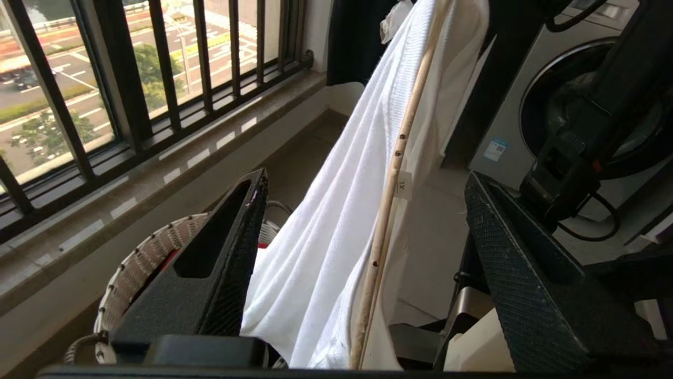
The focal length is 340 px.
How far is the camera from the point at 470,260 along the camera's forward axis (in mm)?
584

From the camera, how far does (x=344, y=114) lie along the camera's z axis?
170.2 cm

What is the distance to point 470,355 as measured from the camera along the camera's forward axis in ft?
1.304

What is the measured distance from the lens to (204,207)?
3.615ft

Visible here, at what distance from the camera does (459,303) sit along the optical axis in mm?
524

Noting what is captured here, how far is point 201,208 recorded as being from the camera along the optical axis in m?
1.095

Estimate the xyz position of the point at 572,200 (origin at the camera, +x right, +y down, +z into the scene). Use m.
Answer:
(0.353, 0.009, 0.511)

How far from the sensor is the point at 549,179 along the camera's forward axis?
526mm

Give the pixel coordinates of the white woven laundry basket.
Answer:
(141, 258)

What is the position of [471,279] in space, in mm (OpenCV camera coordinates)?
(216, 137, 549)

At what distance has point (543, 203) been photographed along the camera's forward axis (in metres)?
0.530
